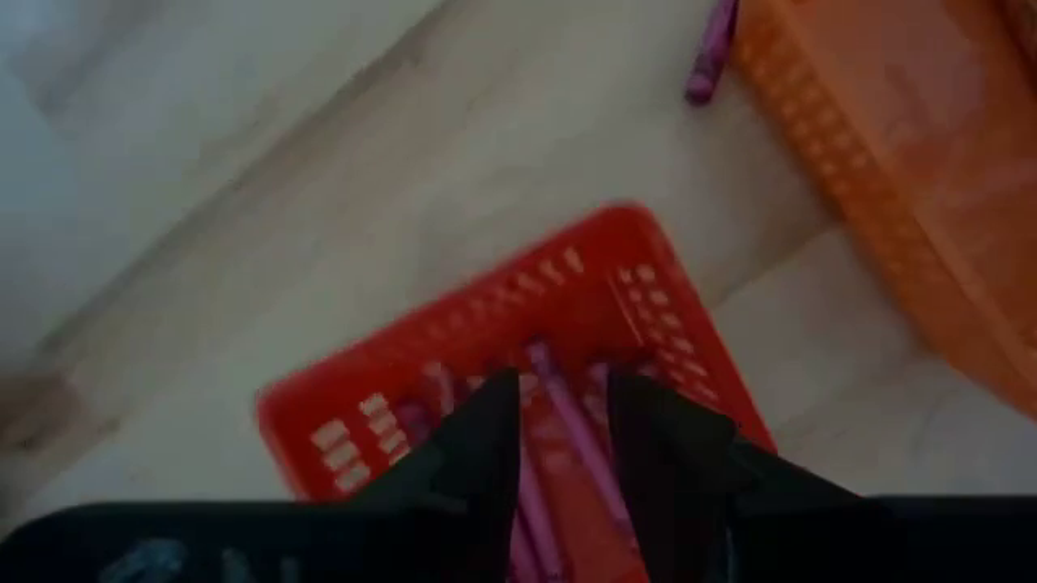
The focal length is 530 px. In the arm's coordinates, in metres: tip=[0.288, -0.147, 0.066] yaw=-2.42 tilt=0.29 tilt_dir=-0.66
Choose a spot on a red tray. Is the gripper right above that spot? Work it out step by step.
Red tray: pixel (592, 293)
Where the gripper would land: (564, 341)
Gap right in the picture ≈ 0.008 m
Gap up in the picture ≈ 0.015 m
Picture right, in the arm's axes = (cos(yaw), sin(yaw)) = (cos(-2.42), sin(-2.42)) = (-0.751, -0.661)
Picture up, in the arm's axes = (-sin(yaw), cos(yaw)) = (0.661, -0.751)
Move = gap right × picture right + gap up × picture up = 0.008 × (-0.751, -0.661) + 0.015 × (0.661, -0.751) = (0.004, -0.017) m
Goal = tip + move = (0.288, -0.147) + (0.004, -0.017) = (0.292, -0.164) m
Length of the move = √(0.004² + (-0.017)²) = 0.017 m
Lined up (within 0.02 m)? 0.017 < 0.02, so yes
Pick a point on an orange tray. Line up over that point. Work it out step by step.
Orange tray: pixel (891, 80)
Where the gripper would land: (564, 341)
Gap right in the picture ≈ 0.103 m
Gap up in the picture ≈ 0.082 m
Picture right, in the arm's axes = (cos(yaw), sin(yaw)) = (cos(-2.42), sin(-2.42)) = (-0.751, -0.661)
Picture up, in the arm's axes = (-sin(yaw), cos(yaw)) = (0.661, -0.751)
Move = gap right × picture right + gap up × picture up = 0.103 × (-0.751, -0.661) + 0.082 × (0.661, -0.751) = (-0.023, -0.130) m
Goal = tip + move = (0.288, -0.147) + (-0.023, -0.130) = (0.265, -0.277) m
Length of the move = √((-0.023)² + (-0.130)²) = 0.132 m
Lined up already (within 0.02 m)? 0.132 ≥ 0.02, so no
